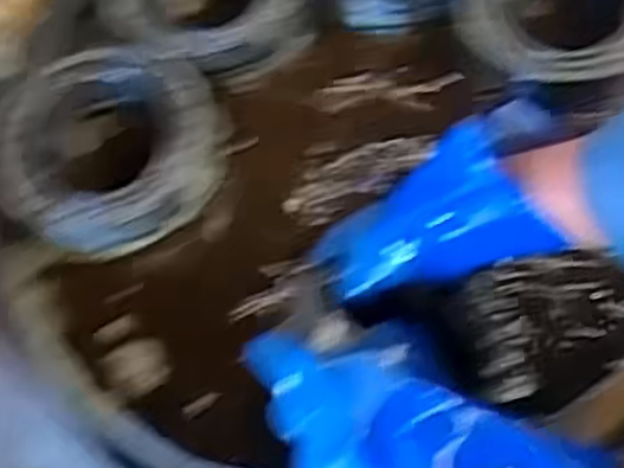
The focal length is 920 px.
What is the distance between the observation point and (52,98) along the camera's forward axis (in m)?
0.72

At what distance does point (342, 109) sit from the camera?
0.70 m

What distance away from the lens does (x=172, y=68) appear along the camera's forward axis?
0.70 metres

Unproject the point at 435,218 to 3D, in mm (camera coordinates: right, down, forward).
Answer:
(71, -9, 527)

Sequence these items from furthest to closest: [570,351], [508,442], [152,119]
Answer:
[152,119] → [570,351] → [508,442]

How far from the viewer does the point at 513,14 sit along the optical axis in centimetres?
68.0

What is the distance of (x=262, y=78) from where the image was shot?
716 millimetres

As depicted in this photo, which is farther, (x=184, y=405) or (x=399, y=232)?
(x=184, y=405)

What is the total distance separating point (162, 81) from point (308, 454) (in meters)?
0.33

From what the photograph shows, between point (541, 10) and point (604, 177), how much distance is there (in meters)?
0.26

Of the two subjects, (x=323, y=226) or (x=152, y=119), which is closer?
(x=323, y=226)

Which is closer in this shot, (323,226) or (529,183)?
(529,183)

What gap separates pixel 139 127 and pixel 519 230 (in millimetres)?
361

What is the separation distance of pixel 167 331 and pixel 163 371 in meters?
0.03

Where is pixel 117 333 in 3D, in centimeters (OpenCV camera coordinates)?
(-13.7, 7.0, 66.2)

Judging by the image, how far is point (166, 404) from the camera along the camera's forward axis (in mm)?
630

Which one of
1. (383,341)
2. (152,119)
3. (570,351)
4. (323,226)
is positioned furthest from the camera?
(152,119)

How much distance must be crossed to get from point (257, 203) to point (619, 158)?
305 mm

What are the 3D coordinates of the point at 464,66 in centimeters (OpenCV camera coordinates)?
(11.6, -12.7, 69.0)

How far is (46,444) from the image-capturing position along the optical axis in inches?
33.25

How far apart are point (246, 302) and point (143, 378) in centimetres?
8.7

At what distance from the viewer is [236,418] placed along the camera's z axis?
2.040ft

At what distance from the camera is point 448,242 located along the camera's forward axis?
1.753ft
